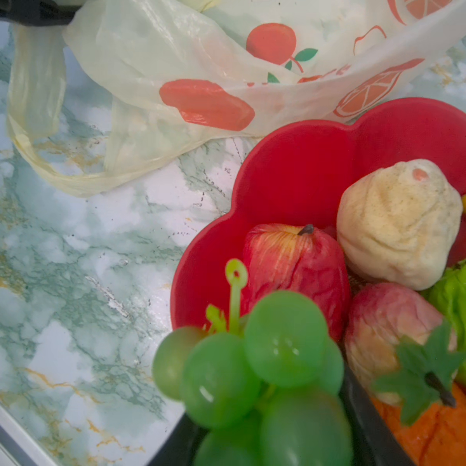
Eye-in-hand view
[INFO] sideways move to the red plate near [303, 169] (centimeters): right 2.1
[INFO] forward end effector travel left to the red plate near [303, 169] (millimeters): 111
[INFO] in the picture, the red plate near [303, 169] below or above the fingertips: above
